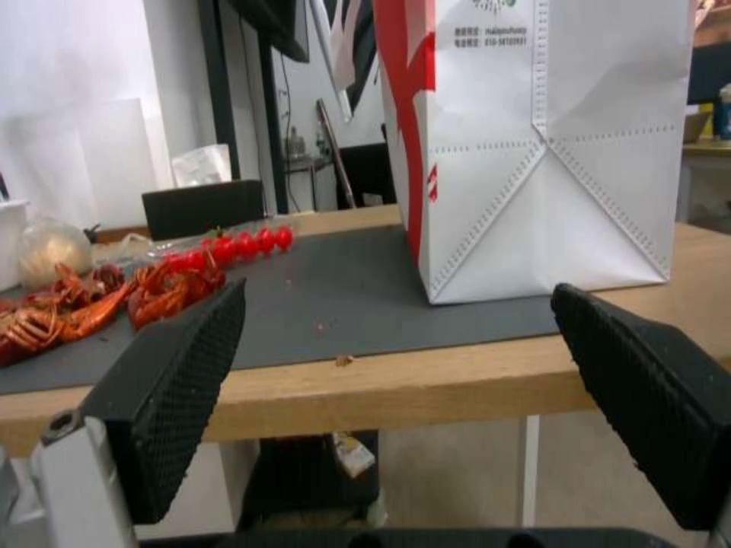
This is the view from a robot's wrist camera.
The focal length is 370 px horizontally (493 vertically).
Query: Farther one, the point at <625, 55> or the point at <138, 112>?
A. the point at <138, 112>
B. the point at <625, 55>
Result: A
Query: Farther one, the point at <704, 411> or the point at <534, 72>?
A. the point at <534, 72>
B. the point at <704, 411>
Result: A
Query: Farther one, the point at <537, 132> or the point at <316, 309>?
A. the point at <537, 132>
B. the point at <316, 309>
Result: B
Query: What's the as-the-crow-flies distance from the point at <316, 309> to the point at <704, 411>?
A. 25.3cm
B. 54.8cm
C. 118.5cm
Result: A
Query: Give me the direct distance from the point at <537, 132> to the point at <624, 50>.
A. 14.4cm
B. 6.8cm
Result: B
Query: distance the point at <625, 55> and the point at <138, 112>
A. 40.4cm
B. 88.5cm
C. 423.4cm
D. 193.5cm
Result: B
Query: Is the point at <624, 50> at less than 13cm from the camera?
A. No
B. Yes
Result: A
